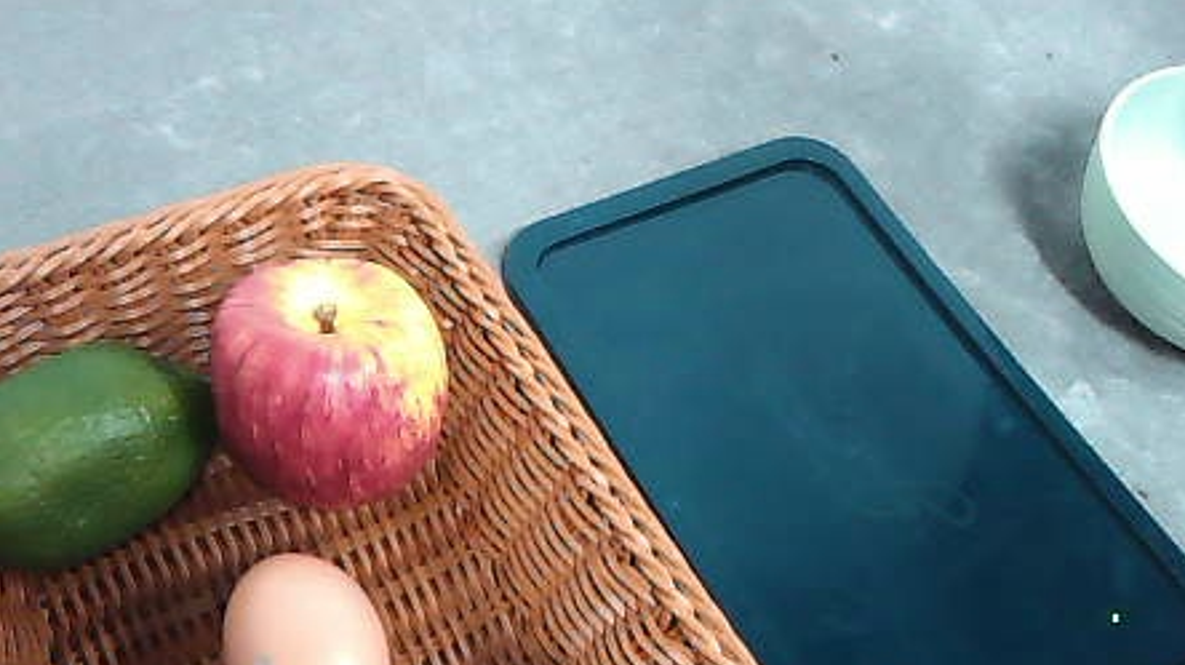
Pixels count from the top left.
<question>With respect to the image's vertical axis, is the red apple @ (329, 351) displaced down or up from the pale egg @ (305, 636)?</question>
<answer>Up.</answer>
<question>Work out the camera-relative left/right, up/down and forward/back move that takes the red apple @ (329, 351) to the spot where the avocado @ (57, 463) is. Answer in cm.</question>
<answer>Left: 7.4 cm / down: 3.2 cm / back: 0.6 cm.</answer>
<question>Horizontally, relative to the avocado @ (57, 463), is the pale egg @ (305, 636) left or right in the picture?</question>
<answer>Right.</answer>
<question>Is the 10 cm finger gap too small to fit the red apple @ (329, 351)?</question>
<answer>Nope.</answer>
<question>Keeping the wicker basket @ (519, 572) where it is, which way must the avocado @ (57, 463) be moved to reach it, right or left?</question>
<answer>Right.</answer>
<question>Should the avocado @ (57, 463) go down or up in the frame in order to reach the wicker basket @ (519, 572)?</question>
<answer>Down.</answer>
